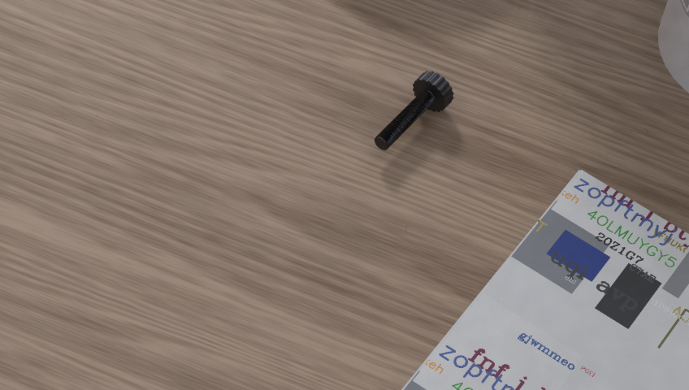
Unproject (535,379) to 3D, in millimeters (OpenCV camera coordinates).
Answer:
(80, 77, 746)

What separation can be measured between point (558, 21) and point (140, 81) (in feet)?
0.691

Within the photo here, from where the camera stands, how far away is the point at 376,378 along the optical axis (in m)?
0.757

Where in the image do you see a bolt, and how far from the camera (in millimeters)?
(426,98), 832 millimeters

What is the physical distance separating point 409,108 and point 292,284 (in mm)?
107

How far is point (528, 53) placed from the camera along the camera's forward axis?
871 millimetres

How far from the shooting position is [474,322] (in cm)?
76.0

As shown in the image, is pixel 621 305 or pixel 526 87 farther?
pixel 526 87

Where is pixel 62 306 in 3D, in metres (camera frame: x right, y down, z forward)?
(-0.121, 0.048, 0.764)

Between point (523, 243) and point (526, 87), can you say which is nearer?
point (523, 243)

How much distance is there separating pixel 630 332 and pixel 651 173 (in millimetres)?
102

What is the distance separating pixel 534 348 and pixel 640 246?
76mm

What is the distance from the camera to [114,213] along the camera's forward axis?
79.4 centimetres

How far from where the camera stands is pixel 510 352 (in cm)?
75.3

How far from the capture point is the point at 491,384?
74.3 cm

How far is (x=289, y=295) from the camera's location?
778mm

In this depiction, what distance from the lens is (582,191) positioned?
80.6 centimetres

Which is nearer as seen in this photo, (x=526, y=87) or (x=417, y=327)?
(x=417, y=327)
